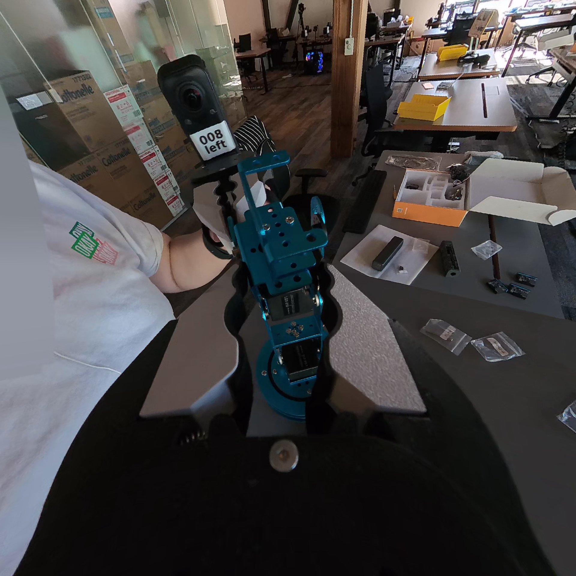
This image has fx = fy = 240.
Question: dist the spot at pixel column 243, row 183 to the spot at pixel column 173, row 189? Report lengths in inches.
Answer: About 119.0in.

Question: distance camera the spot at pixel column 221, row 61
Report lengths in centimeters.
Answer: About 291.7cm.

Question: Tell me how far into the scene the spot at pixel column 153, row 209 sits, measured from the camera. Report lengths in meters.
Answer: About 2.526m.

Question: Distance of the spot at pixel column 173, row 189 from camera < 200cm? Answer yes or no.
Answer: No.

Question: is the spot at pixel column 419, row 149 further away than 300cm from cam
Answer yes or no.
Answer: No.

